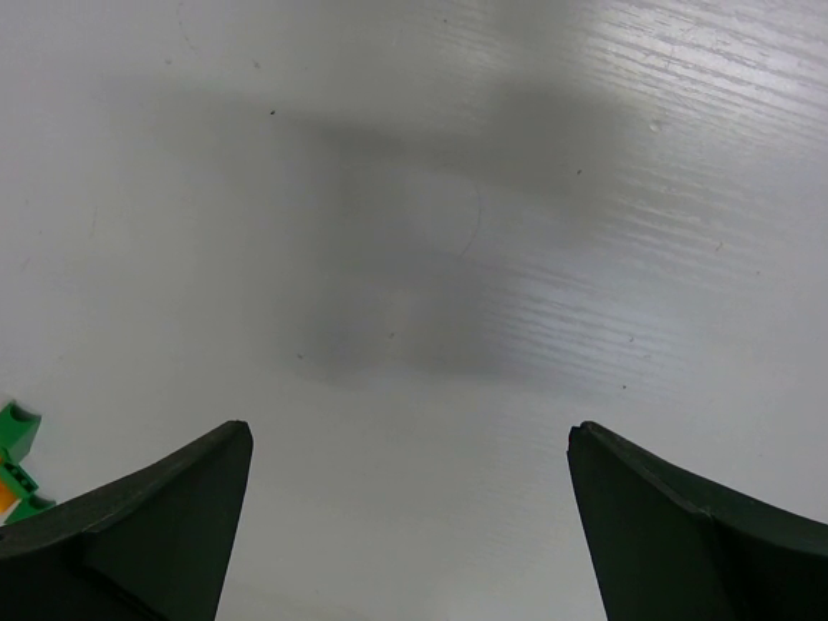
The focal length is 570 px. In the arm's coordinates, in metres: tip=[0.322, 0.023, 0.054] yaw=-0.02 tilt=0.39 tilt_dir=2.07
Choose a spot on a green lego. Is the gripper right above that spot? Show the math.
Green lego: pixel (9, 435)
Going straight down, the gripper lands at: (447, 314)
Offset right in the picture ≈ -0.210 m
Offset up in the picture ≈ -0.077 m
Picture right, in the arm's axes = (cos(yaw), sin(yaw)) = (cos(-0.02), sin(-0.02)) = (1.000, -0.020)
Picture up, in the arm's axes = (-sin(yaw), cos(yaw)) = (0.020, 1.000)
Move = offset right × picture right + offset up × picture up = -0.210 × (1.000, -0.020) + (-0.077) × (0.020, 1.000) = (-0.212, -0.073) m
Target = tip + move = (0.322, 0.023) + (-0.212, -0.073) = (0.110, -0.050) m
Length of the move = √((-0.212)² + (-0.073)²) = 0.224 m
Lined up (within 0.02 m)? 0.224 ≥ 0.02, so no
